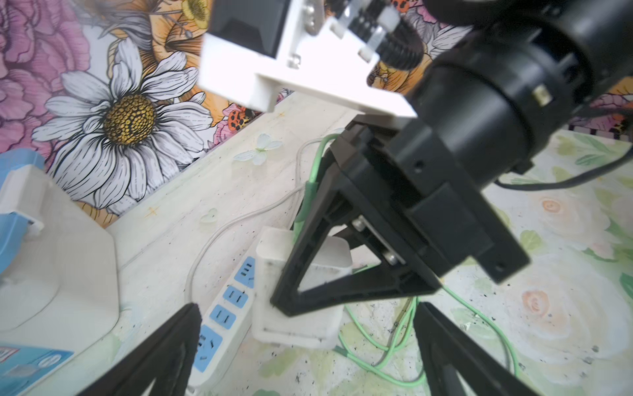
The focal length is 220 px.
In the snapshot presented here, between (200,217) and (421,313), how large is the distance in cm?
42.2

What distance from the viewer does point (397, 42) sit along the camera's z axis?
3.57 inches

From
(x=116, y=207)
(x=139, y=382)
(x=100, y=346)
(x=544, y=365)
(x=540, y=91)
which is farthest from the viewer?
(x=116, y=207)

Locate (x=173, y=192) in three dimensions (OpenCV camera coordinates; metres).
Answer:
(-0.298, 0.002, 0.487)

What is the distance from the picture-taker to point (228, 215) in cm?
41.9

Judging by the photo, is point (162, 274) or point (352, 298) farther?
point (162, 274)

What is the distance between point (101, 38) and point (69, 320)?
1.371 ft

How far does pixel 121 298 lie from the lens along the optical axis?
1.121 feet

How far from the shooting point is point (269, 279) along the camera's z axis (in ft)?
0.415

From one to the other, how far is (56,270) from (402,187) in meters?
0.365

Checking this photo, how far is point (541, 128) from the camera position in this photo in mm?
90

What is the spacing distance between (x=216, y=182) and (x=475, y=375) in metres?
0.498

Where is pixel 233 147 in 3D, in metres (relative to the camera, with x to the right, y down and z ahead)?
(-0.194, -0.105, 0.562)

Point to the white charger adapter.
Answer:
(294, 325)

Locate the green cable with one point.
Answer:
(385, 376)

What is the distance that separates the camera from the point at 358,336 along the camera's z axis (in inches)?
10.25

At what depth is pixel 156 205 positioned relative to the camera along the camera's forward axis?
1.538ft

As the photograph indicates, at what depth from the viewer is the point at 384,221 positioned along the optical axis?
0.092m

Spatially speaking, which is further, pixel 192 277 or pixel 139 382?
pixel 192 277
